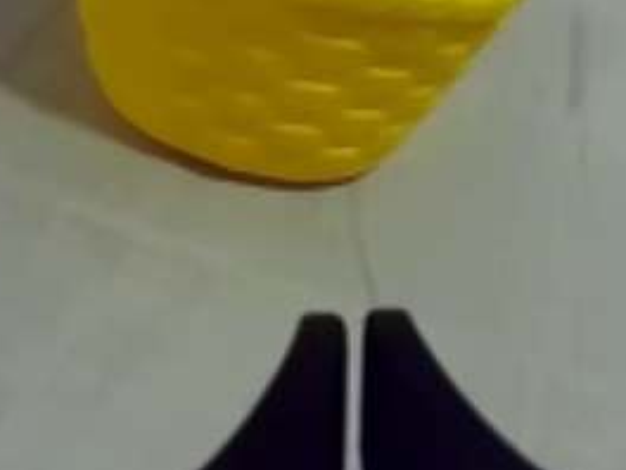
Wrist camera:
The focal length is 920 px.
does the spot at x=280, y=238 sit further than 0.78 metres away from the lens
no
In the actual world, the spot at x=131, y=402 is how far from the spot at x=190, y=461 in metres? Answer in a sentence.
It's about 0.030 metres.
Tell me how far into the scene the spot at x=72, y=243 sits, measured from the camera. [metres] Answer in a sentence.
The spot at x=72, y=243 sits about 0.354 metres away.
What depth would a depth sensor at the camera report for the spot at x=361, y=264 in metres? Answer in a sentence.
The depth is 0.383 metres.
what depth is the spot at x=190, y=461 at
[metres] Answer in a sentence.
That's 0.301 metres.
